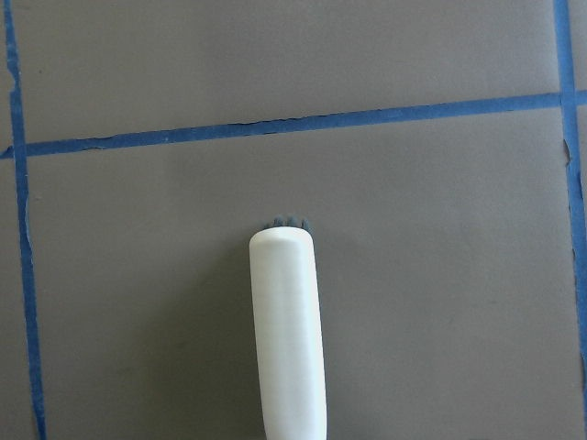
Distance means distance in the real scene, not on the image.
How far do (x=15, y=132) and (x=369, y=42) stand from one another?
0.274m

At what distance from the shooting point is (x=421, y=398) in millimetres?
306

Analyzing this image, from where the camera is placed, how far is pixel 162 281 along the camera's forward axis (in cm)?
31.7

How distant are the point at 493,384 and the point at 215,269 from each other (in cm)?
21.7

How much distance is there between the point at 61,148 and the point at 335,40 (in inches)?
8.63

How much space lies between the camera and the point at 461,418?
0.305m

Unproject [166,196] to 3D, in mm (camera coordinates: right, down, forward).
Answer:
(-95, -16, 316)

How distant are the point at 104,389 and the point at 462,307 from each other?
0.273m

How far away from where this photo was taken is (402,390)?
30.7 centimetres

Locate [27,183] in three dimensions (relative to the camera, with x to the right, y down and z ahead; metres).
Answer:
(-0.204, -0.027, 0.322)

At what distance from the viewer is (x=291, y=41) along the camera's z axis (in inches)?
12.17

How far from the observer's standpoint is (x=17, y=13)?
0.321 m

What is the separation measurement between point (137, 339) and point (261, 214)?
0.439 feet

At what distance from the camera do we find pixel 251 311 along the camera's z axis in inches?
12.34

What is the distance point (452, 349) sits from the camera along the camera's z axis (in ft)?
1.000

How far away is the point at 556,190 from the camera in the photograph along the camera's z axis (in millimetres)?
300

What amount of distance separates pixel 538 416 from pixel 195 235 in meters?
0.280

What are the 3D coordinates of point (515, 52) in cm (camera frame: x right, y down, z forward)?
(15.6, -11.8, 30.0)
